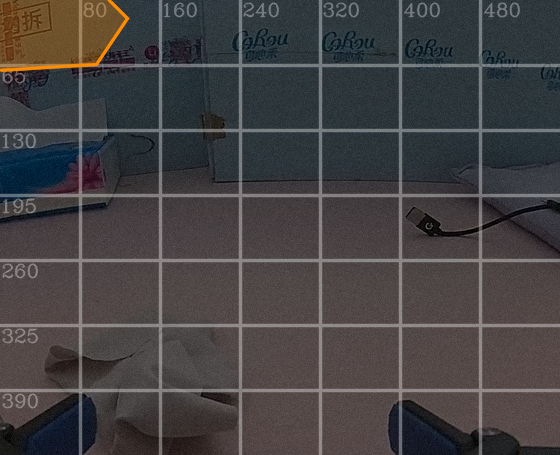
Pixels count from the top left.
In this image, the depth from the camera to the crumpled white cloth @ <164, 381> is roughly 17.3 centimetres.
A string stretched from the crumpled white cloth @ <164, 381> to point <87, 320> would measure 12.9 centimetres.
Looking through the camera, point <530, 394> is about 21.5 centimetres away.
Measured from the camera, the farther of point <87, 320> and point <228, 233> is point <228, 233>.
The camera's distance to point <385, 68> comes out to 46.4 centimetres.
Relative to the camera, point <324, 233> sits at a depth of 39.1 centimetres.
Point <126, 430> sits 16.5 centimetres from the camera.
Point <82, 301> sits 29.5 centimetres from the camera.
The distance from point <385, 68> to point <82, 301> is 37.6 centimetres.
